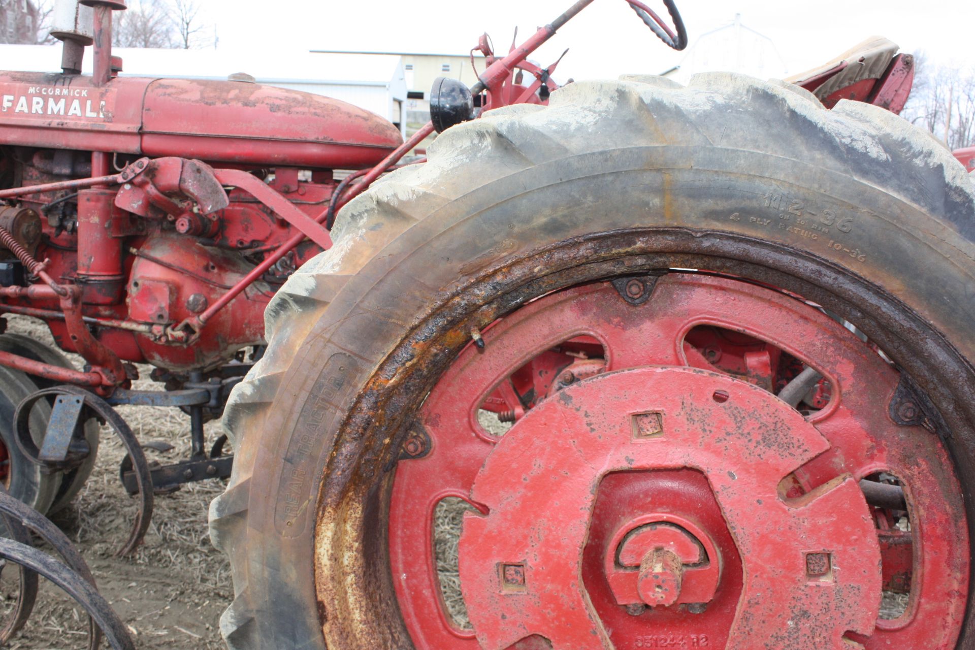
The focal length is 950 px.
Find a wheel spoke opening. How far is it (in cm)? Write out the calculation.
Position in the image: (450, 557)
Edge pixels: (447, 497), (454, 626)
Span in the image = √((454 − 447)² + (626 − 497)²) = 129 px
Physical span ≈ 18.0 cm
Depth = focal length × physical span ÷ span in the image = 950 × 18.0 ÷ 129 = 132.6 cm
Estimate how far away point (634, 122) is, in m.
0.709
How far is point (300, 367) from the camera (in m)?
0.736
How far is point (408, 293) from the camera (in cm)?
72.5
